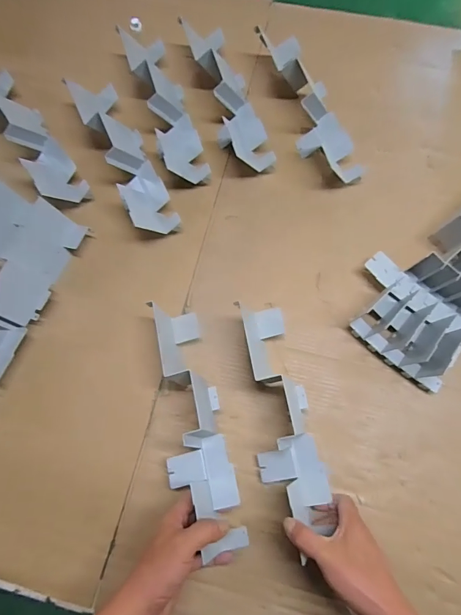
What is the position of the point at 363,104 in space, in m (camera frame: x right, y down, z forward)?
(0.253, -0.385, 0.737)

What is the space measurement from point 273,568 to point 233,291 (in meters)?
0.39

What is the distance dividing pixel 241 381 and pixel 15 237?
0.42 meters

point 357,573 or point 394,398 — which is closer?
point 357,573

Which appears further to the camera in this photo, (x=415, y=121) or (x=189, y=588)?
(x=415, y=121)

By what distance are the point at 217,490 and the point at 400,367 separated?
0.31 m

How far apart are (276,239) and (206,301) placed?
0.508 feet

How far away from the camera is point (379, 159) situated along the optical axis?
0.70 meters

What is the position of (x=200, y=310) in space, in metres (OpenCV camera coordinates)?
(-0.048, 0.004, 0.615)

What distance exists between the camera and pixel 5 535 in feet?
1.76

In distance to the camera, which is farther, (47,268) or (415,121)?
(415,121)

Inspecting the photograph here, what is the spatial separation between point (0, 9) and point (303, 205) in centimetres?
76.2

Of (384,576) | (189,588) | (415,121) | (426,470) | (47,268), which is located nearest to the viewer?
(384,576)

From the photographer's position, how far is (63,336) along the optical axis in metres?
0.61

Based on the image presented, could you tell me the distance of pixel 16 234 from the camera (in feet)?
2.00

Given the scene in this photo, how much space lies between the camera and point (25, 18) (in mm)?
816

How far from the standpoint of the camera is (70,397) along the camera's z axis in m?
0.60

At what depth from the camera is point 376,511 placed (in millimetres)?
529

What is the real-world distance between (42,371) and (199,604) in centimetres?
38.9

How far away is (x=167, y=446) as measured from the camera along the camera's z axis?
1.823ft

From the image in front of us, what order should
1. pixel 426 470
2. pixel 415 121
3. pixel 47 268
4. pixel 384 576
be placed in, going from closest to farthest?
pixel 384 576, pixel 426 470, pixel 47 268, pixel 415 121

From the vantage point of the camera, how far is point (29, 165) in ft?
2.05

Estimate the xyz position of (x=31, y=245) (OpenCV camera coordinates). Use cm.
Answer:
(-31.3, -9.8, 61.0)
